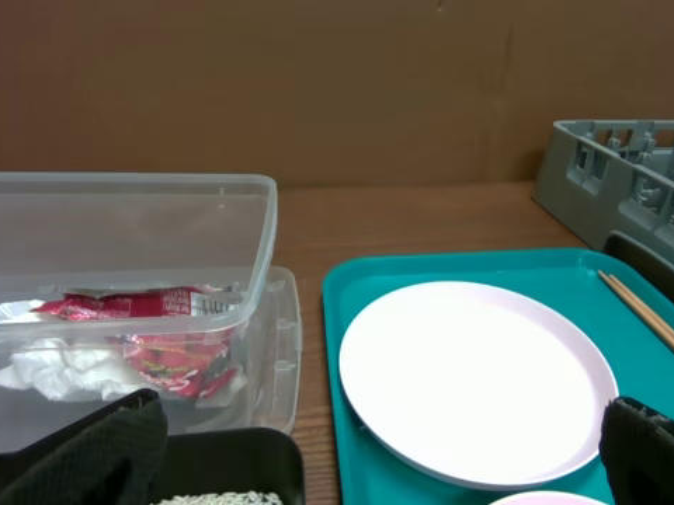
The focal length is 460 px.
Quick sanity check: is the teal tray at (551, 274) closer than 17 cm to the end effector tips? No
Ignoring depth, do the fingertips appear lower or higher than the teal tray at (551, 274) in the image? Lower
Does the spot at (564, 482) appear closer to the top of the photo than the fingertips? No
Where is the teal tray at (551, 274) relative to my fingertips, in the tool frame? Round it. Right: 0.16 m, down: 0.15 m, forward: 0.33 m
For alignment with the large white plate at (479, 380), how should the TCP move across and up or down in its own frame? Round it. Right: 0.07 m, down: 0.15 m
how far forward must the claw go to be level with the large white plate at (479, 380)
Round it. 0.18 m
